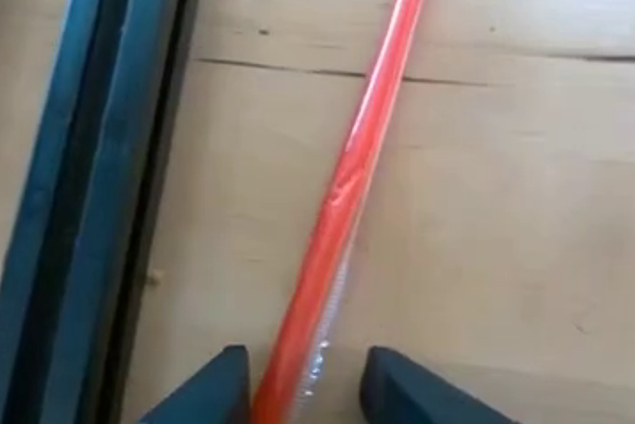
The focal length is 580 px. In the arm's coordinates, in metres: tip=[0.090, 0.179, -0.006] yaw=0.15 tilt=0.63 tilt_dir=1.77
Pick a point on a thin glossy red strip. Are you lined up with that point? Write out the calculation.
Thin glossy red strip: pixel (356, 148)
Where the gripper would land if it went straight down: (321, 379)
Error right in the image ≈ 0.008 m
Error up in the image ≈ 0.046 m
Image right, in the arm's axes = (cos(yaw), sin(yaw)) = (cos(0.15), sin(0.15)) = (0.989, 0.149)
Image up, in the arm's axes = (-sin(yaw), cos(yaw)) = (-0.149, 0.989)
Move = error right * image right + error up * image up = 0.008 * (0.989, 0.149) + 0.046 * (-0.149, 0.989) = (0.001, 0.047) m
Target = tip + move = (0.090, 0.179) + (0.001, 0.047) = (0.091, 0.226) m
Distance to move = sqrt(0.001^2 + 0.047^2) = 0.047 m
Lined up (within 0.02 m)? 0.047 >= 0.02, so no
